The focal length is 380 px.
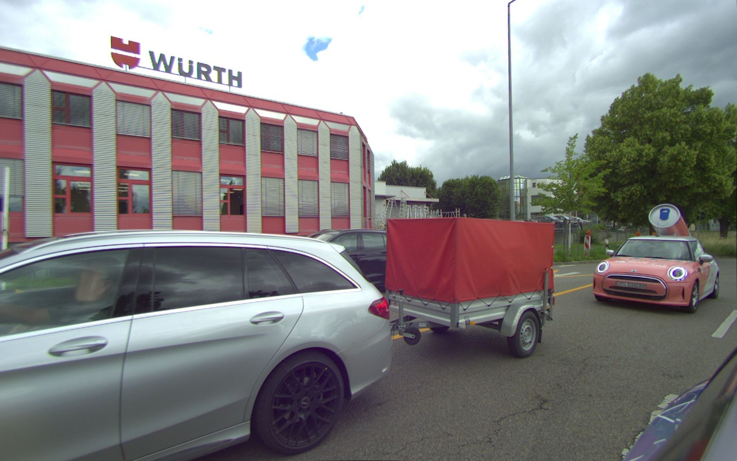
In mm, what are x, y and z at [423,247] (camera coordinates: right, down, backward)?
(702, 245, -4481)

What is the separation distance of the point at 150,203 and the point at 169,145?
105 inches

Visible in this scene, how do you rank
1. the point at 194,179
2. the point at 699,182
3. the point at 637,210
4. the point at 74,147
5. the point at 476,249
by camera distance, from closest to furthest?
the point at 476,249 < the point at 74,147 < the point at 194,179 < the point at 699,182 < the point at 637,210

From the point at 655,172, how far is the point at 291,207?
22454 millimetres

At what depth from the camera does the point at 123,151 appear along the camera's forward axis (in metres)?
16.6

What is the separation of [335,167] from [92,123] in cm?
1190

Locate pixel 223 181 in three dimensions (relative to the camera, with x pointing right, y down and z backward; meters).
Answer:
(-7.90, -2.40, -21.53)

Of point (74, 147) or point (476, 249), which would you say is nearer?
point (476, 249)

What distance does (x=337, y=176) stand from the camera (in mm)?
22813

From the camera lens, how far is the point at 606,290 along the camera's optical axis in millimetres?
7854

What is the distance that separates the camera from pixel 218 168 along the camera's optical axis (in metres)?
18.8

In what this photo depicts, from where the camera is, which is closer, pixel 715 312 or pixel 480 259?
pixel 480 259

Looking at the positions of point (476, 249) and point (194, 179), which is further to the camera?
point (194, 179)

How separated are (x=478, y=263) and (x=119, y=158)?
1727cm

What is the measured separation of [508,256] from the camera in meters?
4.48

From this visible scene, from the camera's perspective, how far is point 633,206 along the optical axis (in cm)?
2395

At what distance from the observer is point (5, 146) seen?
14.4 meters

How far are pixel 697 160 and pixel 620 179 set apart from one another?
3.87 m

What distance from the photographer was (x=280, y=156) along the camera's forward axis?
2086cm

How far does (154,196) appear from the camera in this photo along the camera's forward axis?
17116 millimetres

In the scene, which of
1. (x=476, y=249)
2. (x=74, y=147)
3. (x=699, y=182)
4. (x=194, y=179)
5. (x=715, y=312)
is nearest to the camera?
(x=476, y=249)

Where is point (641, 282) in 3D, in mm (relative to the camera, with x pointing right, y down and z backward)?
(5383, 1061, -7392)

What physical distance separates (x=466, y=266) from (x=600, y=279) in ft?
18.3
